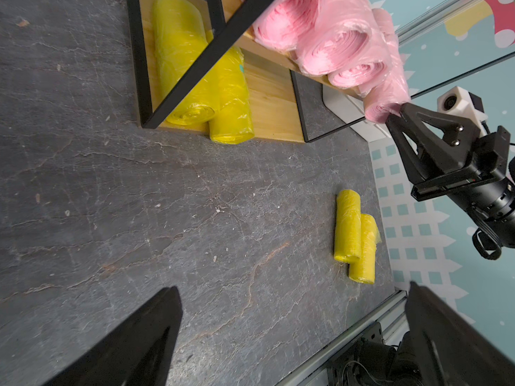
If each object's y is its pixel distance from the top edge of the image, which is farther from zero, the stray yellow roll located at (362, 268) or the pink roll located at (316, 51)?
the stray yellow roll
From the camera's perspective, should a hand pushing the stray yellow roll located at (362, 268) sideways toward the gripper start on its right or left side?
right
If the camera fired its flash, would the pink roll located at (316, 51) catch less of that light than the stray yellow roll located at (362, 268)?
no
